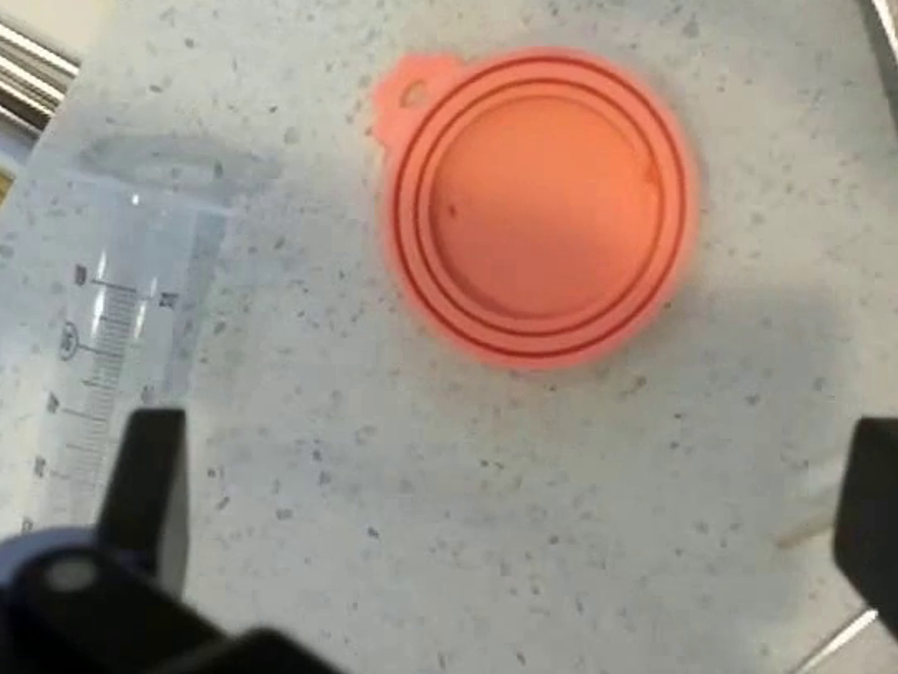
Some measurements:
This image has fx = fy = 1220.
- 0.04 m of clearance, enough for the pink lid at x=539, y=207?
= No.
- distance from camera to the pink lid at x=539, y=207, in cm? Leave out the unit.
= 35.1
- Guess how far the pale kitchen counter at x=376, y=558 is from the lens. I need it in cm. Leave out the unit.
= 36.6
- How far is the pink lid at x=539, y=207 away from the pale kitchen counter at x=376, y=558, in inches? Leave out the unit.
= 4.5
